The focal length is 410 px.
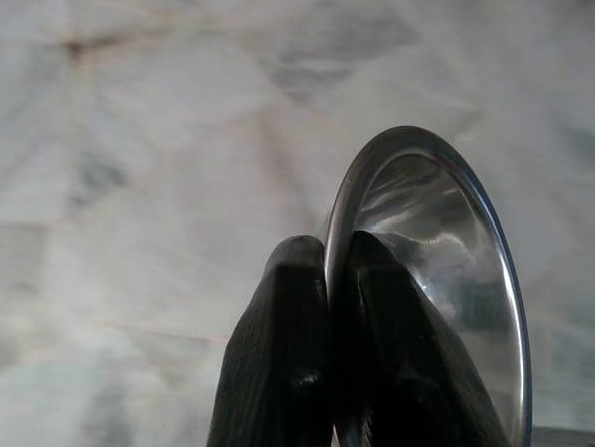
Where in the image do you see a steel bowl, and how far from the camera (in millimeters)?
(445,271), 158 millimeters

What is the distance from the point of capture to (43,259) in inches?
31.06

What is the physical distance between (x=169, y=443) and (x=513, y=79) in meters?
0.917

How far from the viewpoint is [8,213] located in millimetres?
794

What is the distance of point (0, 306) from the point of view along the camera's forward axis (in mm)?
784

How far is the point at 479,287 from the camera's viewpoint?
16.1 centimetres

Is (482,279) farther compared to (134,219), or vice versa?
(134,219)

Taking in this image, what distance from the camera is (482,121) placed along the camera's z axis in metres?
0.789

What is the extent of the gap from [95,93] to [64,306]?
416 millimetres

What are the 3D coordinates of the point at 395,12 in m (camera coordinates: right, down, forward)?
(0.194, -0.418, 0.802)

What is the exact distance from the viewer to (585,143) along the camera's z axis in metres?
0.794

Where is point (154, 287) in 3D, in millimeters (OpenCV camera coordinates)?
(-268, 120, 767)

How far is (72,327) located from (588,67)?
44.35 inches

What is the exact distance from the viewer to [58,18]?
0.804 metres

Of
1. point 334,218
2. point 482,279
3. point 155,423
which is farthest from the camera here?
point 155,423

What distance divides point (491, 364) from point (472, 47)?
805mm

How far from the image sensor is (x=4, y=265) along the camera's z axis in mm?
790
